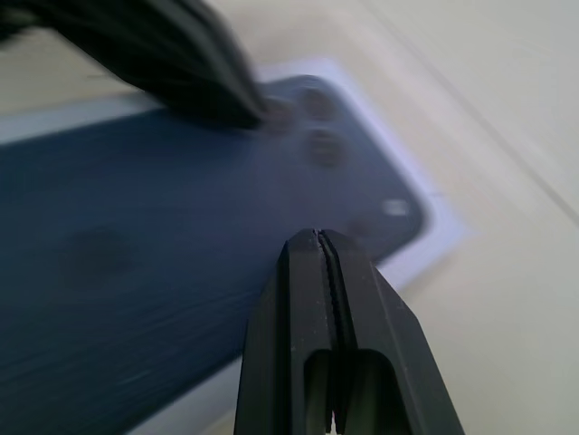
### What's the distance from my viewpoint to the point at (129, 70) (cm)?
10.0 cm.

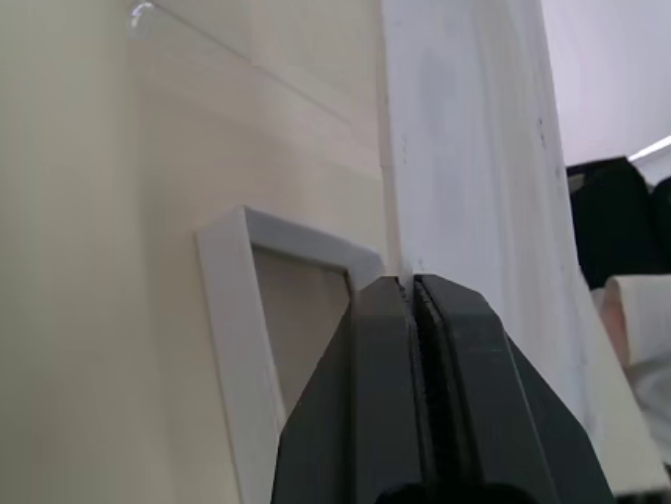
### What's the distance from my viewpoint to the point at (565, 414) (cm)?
6.6 cm.

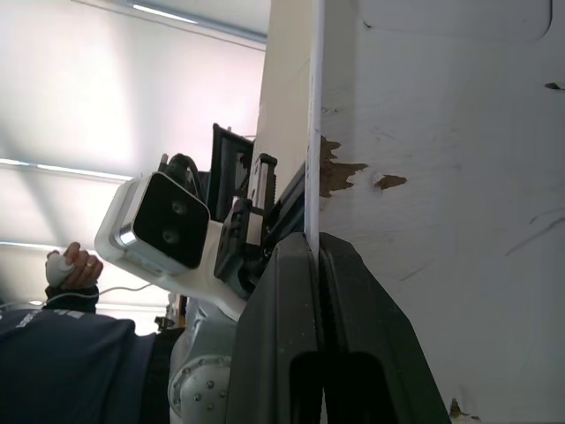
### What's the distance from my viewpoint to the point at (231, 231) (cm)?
16.4 cm.

